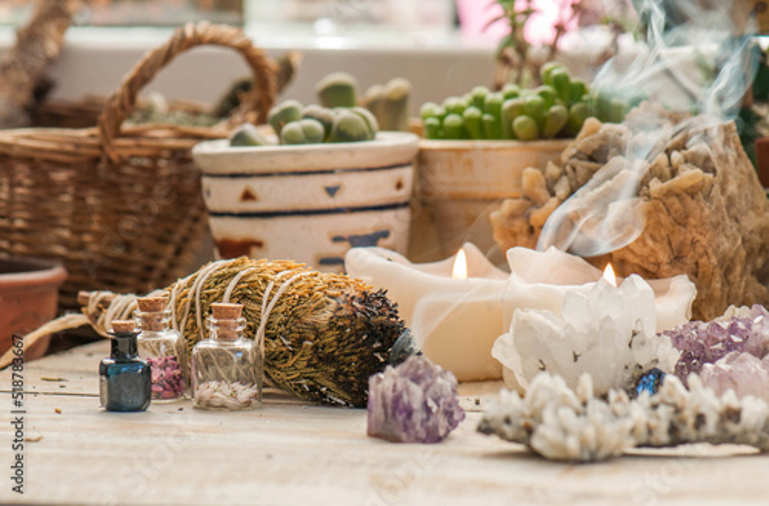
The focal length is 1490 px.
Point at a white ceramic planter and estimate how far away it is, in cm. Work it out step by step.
Position in the image: (309, 197)
Edge pixels: (206, 202), (411, 193)
Span in the image = sqrt((411 - 206)^2 + (202 - 193)^2) = 205 px
Actual span: about 10.8 cm
Depth = focal length * actual span / span in the image = 1490 * 10.8 / 205 = 78.5 cm
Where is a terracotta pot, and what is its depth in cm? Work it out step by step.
Position in the image: (469, 189)
Edge pixels: (409, 249), (569, 140)
Span in the image = sqrt((569 - 409)^2 + (249 - 140)^2) = 194 px
Actual span: about 10.6 cm
Depth = focal length * actual span / span in the image = 1490 * 10.6 / 194 = 81.4 cm
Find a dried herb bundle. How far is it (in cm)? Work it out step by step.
Position in the image: (299, 325)
Edge pixels: (179, 282), (388, 359)
Span in the image = sqrt((388 - 179)^2 + (359 - 282)^2) = 223 px
Actual span: about 9.7 cm
Depth = focal length * actual span / span in the image = 1490 * 9.7 / 223 = 64.8 cm
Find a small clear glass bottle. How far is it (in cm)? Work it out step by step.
Position in the image: (226, 363)
Edge pixels: (226, 303), (226, 408)
Span in the image = 408 - 303 = 105 px
Actual span: about 4.5 cm
Depth = focal length * actual span / span in the image = 1490 * 4.5 / 105 = 63.9 cm
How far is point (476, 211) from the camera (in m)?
0.819
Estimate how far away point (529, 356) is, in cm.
62.4
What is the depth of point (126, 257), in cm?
88.3
